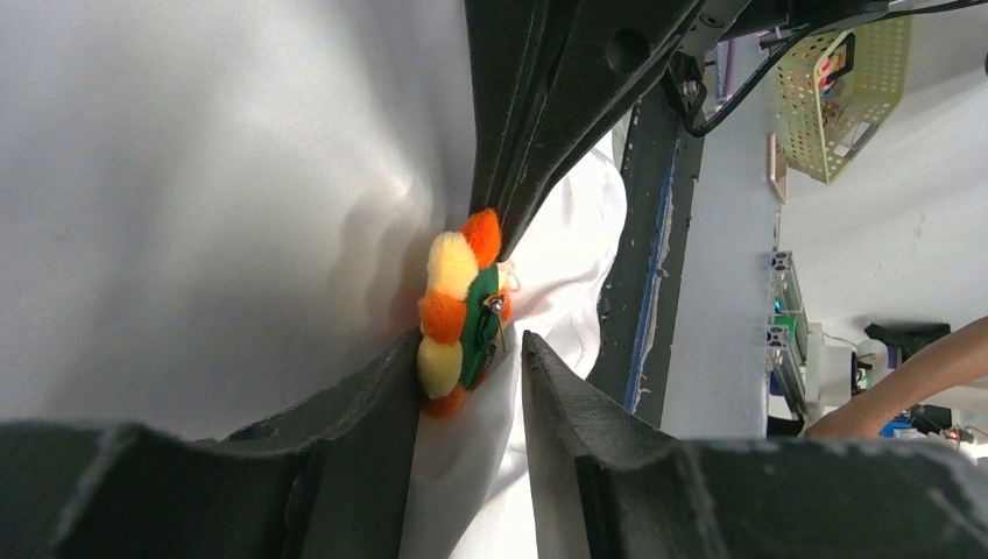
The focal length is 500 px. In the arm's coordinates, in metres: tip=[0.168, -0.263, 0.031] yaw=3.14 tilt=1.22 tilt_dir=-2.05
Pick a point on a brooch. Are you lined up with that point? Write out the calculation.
Brooch: pixel (454, 291)
Spot straight below the gripper: (471, 341)
Error right in the image ≈ -0.019 m
Error up in the image ≈ 0.013 m
Image right, in the arm's axes = (cos(yaw), sin(yaw)) = (cos(3.14), sin(3.14)) = (-1.000, 0.002)
Image up, in the arm's axes = (-sin(yaw), cos(yaw)) = (-0.002, -1.000)
Move = error right · image right + error up · image up = -0.019 · (-1.000, 0.002) + 0.013 · (-0.002, -1.000) = (0.019, -0.013) m
Goal = tip + move = (0.168, -0.263) + (0.019, -0.013) = (0.187, -0.276) m
Length of the move = √(0.019² + (-0.013)²) = 0.023 m
Lined up (within 0.02 m)? 0.023 ≥ 0.02, so no
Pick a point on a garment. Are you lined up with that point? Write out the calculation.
Garment: pixel (210, 175)
Spot straight below the gripper: (471, 341)
Error right in the image ≈ -0.068 m
Error up in the image ≈ 0.037 m
Image right, in the arm's axes = (cos(yaw), sin(yaw)) = (cos(3.14), sin(3.14)) = (-1.000, 0.002)
Image up, in the arm's axes = (-sin(yaw), cos(yaw)) = (-0.002, -1.000)
Move = error right · image right + error up · image up = -0.068 · (-1.000, 0.002) + 0.037 · (-0.002, -1.000) = (0.068, -0.037) m
Goal = tip + move = (0.168, -0.263) + (0.068, -0.037) = (0.236, -0.300) m
Length of the move = √(0.068² + (-0.037)²) = 0.077 m
Lined up (within 0.02 m)? 0.077 ≥ 0.02, so no
